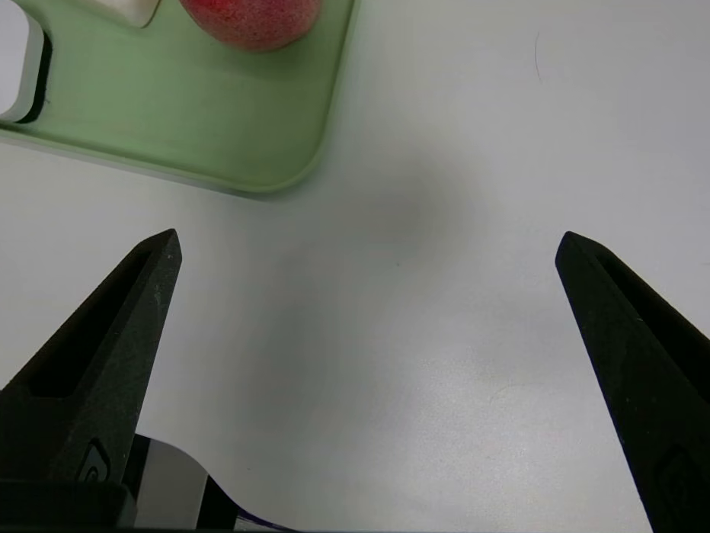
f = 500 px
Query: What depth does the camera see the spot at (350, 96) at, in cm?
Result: 25.1 centimetres.
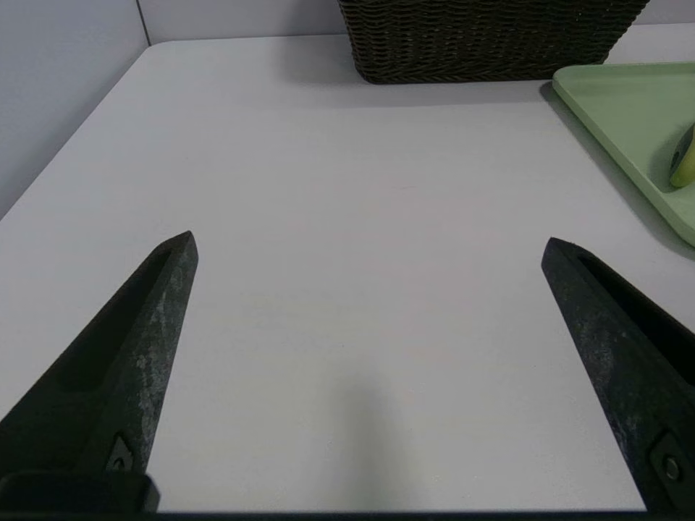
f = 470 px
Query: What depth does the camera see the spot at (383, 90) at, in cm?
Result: 44.1 centimetres.
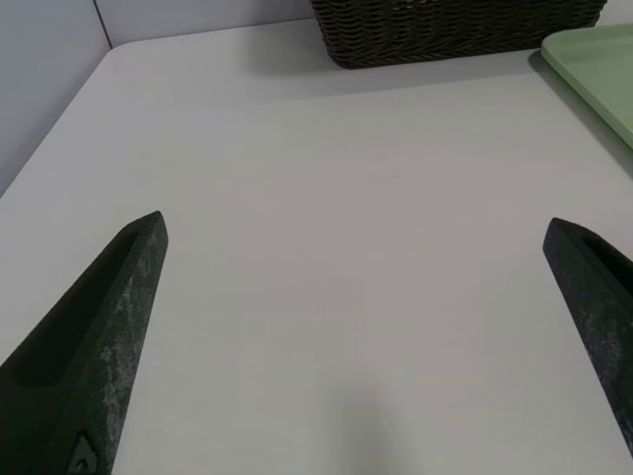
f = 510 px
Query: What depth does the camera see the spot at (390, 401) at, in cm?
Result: 20.5 centimetres.
